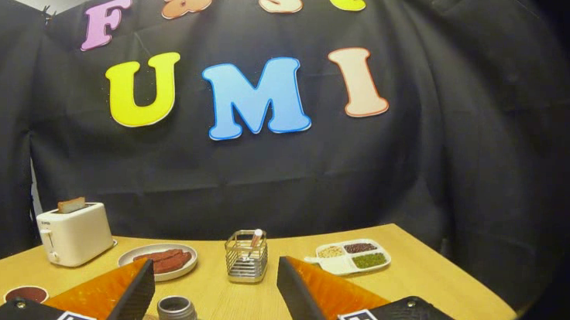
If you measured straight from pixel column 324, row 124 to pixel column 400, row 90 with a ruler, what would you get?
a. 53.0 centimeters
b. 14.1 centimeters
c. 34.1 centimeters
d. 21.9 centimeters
c.
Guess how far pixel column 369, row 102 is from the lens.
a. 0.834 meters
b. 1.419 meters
a.
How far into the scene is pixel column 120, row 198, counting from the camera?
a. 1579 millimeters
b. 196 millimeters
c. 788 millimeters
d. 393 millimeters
c.
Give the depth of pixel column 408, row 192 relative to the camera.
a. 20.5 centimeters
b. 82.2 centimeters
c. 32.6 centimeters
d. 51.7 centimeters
b.
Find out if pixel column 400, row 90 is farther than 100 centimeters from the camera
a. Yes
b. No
b.
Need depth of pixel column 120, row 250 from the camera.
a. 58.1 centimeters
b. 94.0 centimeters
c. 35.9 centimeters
a.
